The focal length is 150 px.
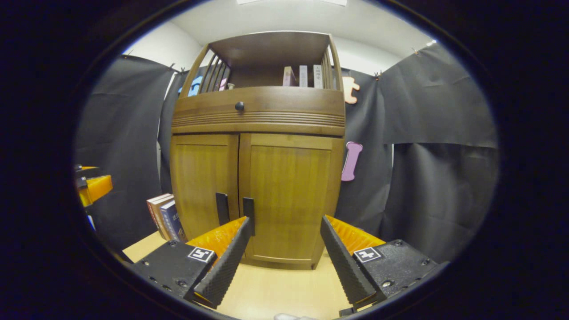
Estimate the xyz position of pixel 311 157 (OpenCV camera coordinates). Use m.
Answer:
(0.068, -0.017, 0.355)

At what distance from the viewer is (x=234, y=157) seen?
1.215 feet

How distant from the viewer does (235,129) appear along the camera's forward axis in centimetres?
35.3

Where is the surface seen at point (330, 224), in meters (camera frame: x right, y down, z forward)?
(0.044, 0.068, 0.123)

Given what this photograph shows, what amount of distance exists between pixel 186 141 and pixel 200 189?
7.10 inches

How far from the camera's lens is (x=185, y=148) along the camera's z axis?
372 millimetres

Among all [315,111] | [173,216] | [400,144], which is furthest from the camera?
[400,144]

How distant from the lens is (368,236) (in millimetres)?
86

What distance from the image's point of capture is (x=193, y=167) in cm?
38.0

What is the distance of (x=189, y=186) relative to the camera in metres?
0.389

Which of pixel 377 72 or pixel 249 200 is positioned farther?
pixel 377 72

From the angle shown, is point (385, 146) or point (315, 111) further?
point (385, 146)

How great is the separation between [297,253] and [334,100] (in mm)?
564

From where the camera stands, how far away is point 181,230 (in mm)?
459

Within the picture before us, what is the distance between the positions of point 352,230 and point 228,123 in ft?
1.255

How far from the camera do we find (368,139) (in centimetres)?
86.8

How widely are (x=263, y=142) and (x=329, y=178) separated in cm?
20.0

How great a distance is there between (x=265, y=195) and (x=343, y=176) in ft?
2.162

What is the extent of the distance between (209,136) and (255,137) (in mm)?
144

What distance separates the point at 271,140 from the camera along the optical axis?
35.5cm

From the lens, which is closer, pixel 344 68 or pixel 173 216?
pixel 173 216

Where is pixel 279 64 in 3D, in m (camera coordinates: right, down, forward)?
(-0.032, -0.670, 0.646)

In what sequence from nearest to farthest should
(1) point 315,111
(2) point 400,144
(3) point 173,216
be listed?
(1) point 315,111 < (3) point 173,216 < (2) point 400,144
